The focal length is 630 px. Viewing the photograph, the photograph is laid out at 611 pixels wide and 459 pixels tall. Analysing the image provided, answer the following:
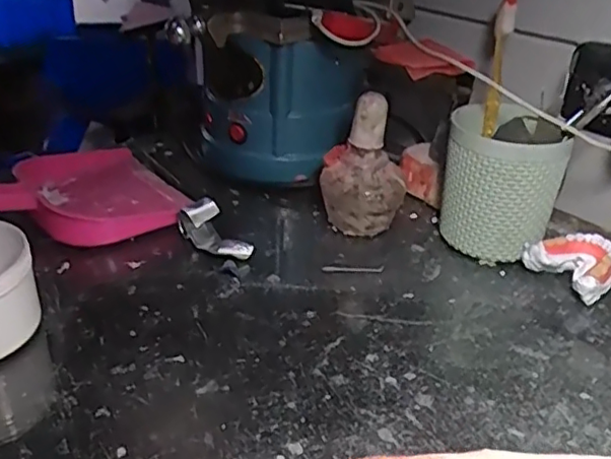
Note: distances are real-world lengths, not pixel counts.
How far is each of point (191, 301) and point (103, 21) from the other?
0.83 m

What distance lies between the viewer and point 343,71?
23.10 inches

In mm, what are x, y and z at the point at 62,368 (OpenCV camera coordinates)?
(-155, 88, 401)

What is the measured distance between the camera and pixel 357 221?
549 millimetres

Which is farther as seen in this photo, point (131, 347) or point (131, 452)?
point (131, 347)

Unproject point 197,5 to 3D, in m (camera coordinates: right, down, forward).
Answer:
(-0.095, -0.196, 0.553)

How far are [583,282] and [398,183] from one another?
165 mm

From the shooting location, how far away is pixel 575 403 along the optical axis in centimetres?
39.3

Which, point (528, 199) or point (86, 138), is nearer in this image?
point (528, 199)

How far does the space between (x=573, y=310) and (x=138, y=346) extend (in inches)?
12.63

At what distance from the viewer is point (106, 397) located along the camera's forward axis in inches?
14.92

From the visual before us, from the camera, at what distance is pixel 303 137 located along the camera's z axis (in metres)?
0.61

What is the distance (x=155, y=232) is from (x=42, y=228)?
0.310 feet

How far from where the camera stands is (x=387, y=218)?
552 mm

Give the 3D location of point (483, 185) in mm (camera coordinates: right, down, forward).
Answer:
(139, -34, 491)

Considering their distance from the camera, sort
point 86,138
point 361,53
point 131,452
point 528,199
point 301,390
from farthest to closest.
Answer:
point 86,138
point 361,53
point 528,199
point 301,390
point 131,452

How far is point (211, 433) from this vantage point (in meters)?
0.36

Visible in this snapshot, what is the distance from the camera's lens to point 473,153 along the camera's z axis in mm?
481

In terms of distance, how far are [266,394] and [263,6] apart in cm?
39.4

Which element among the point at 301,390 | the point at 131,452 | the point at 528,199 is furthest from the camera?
the point at 528,199

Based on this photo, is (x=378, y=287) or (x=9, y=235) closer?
(x=9, y=235)

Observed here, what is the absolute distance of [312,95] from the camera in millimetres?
587

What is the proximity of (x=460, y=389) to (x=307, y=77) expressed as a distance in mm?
312
